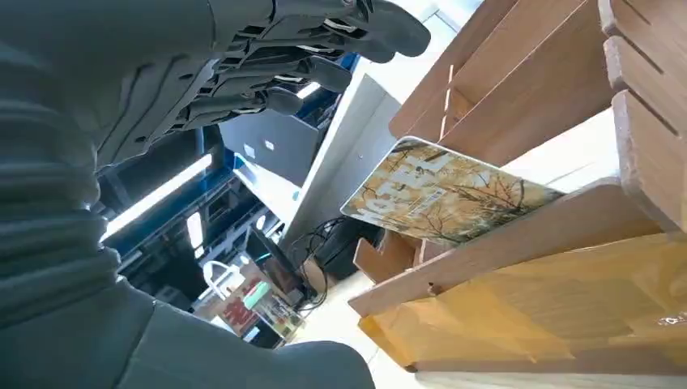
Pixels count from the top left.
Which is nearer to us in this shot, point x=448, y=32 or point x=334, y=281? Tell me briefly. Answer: That's point x=448, y=32.
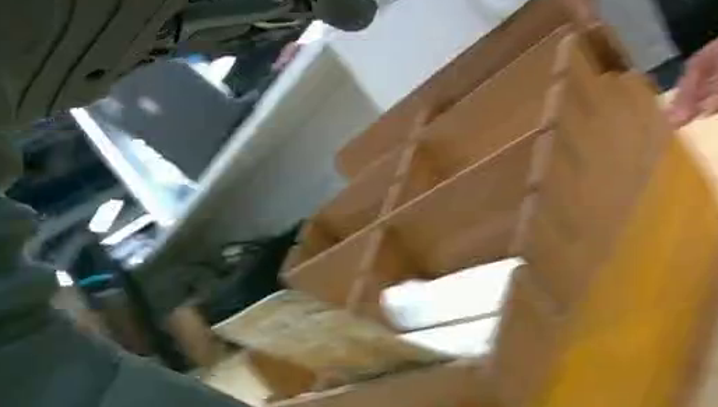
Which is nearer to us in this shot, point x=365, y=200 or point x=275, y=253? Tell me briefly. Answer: That's point x=365, y=200.
